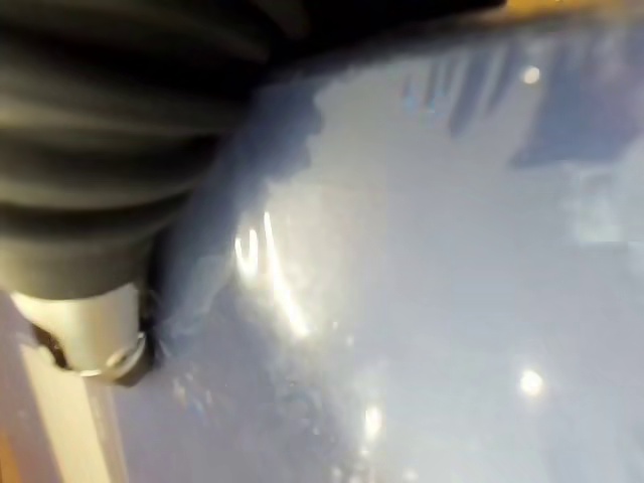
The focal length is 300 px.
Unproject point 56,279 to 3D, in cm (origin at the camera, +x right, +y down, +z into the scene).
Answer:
(-7.7, 0.8, 9.2)

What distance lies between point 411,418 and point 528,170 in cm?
8.1

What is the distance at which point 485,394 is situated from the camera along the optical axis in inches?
3.46

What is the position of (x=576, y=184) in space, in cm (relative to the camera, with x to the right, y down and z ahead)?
(6.2, -1.6, 7.2)

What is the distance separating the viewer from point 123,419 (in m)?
0.168

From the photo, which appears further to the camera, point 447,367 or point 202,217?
point 202,217

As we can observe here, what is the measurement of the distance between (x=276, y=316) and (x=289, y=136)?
6.4 centimetres

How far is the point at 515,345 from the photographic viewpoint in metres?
0.083

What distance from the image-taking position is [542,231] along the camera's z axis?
76mm

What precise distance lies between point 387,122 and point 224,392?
0.407 ft

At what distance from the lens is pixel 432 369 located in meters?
0.093

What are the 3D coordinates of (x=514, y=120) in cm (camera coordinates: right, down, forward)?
(4.9, -3.3, 7.5)

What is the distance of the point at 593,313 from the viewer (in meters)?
0.074

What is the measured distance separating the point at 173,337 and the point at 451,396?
117 mm

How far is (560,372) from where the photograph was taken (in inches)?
3.12

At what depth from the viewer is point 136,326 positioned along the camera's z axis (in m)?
0.128

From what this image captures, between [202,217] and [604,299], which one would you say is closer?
[604,299]

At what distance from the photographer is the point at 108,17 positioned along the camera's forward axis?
0.068 meters

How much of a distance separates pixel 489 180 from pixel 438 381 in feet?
0.198

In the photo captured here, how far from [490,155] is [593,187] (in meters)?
0.023

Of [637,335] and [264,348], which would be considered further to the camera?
[264,348]
